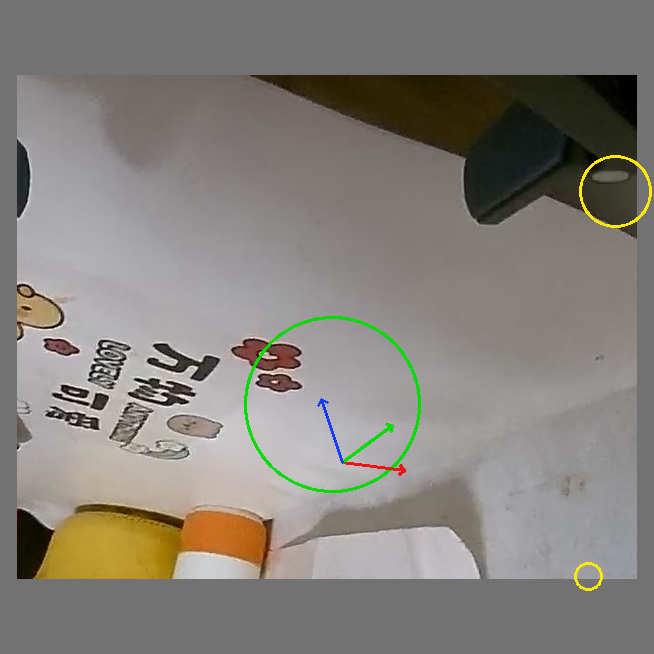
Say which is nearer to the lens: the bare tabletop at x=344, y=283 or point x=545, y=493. bare tabletop at x=344, y=283
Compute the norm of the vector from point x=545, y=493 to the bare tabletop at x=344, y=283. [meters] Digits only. 0.156
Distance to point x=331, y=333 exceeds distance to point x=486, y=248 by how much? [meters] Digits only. 0.064
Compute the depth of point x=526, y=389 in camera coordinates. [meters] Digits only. 0.295
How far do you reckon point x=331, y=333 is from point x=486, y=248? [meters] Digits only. 0.085
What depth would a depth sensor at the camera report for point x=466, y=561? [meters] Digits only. 0.329
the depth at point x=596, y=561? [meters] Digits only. 0.270
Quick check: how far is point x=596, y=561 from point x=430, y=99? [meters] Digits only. 0.207
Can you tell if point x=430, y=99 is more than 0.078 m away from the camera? Yes
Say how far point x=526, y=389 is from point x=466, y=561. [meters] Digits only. 0.099
